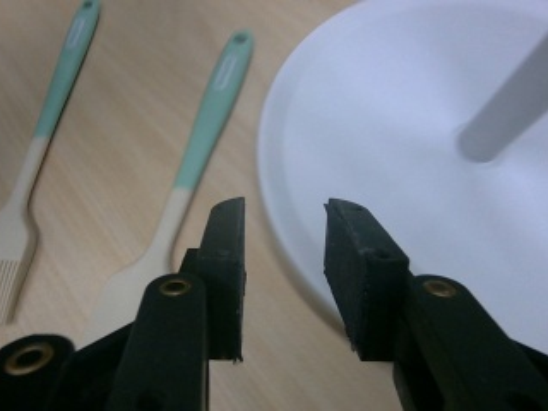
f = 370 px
How far from the camera would you say the brush at 21,206 is? Answer in a sentence. Answer: I'd say 18.2 cm.
From this vantage point, how far off is the spatula at 192,172? Answer in a sentence. Answer: I'd say 18.5 cm.
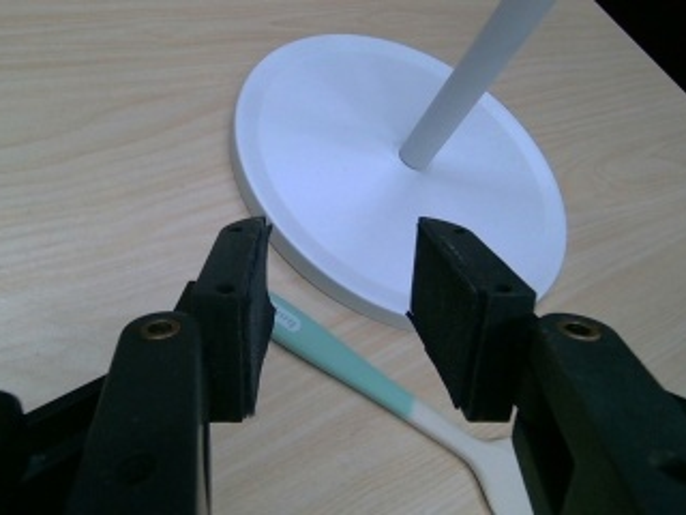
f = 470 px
How far from the camera would you say the spot at 629,359 is? Answer in a sentence. Answer: I'd say 7.0 cm.
From this vantage point, how far off is the teal spatula at 350,372? Answer in a sentence. Answer: I'd say 20.0 cm.
